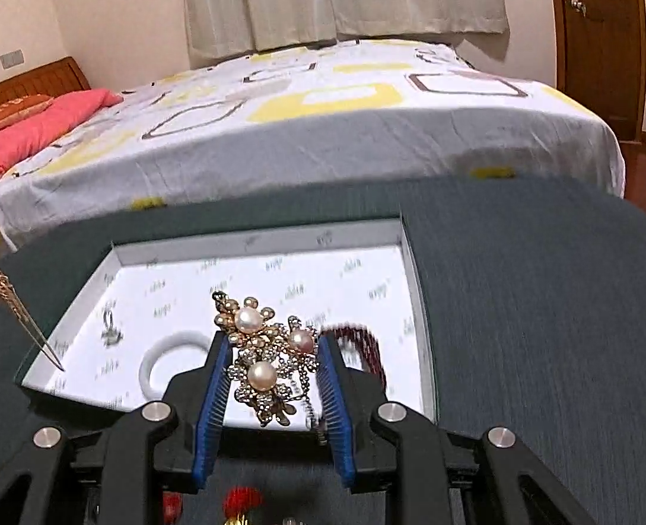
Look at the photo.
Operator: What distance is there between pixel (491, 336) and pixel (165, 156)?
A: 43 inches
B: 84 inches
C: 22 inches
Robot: C
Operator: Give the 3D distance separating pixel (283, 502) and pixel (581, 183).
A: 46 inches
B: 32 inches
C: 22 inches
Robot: C
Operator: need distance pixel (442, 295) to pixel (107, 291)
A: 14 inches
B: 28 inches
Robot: A
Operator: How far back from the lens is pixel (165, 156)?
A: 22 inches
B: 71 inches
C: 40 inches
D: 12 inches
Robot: A
